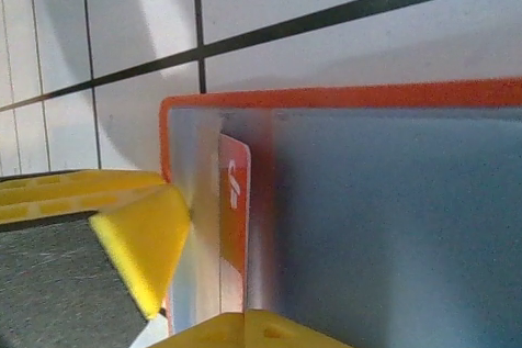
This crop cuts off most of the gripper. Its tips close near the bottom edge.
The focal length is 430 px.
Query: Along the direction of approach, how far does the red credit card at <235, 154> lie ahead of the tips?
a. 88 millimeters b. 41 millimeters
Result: b
